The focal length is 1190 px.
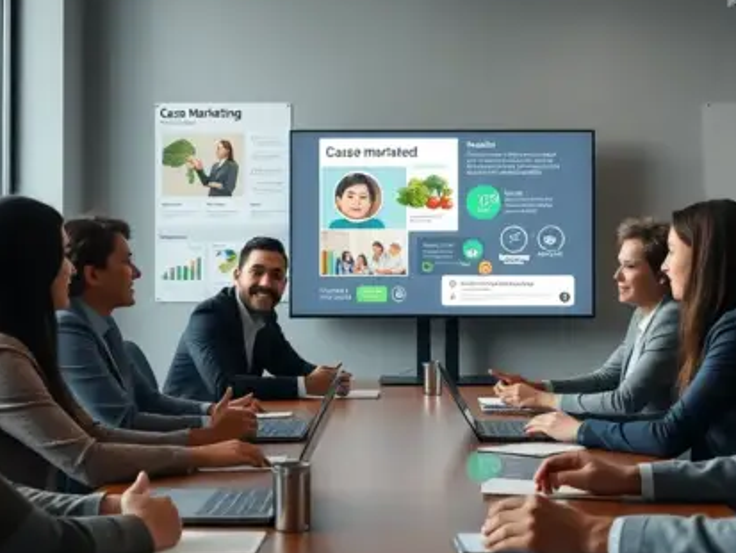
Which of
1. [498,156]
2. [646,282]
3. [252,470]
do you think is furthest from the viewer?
[498,156]

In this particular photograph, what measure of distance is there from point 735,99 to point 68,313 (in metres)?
4.50

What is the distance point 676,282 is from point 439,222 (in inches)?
108

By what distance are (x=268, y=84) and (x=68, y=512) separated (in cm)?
482

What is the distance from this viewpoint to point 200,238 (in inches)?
259

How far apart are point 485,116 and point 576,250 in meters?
0.92

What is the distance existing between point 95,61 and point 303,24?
3.90ft

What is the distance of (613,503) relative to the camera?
2.20 meters

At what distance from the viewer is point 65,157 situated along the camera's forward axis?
634 centimetres

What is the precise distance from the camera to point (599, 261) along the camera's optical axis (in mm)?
6489

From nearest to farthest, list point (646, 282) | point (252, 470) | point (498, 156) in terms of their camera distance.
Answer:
point (252, 470) < point (646, 282) < point (498, 156)

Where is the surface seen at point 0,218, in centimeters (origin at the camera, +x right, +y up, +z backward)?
(-75, 12, -243)

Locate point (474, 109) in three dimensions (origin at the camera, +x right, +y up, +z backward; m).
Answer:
(0.59, 0.92, -6.54)

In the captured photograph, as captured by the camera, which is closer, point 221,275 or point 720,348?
point 720,348

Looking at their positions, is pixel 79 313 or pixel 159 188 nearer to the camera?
pixel 79 313

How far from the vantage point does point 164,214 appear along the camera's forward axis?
6578 millimetres

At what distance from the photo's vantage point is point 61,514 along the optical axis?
1969mm

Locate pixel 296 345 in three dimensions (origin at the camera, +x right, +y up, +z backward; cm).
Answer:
(-40, -38, -661)

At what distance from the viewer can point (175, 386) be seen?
454cm

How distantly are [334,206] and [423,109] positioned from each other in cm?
77

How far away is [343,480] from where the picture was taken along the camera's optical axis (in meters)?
2.53

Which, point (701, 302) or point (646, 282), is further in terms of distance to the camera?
point (646, 282)

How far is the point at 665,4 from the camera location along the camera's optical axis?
6.52 m
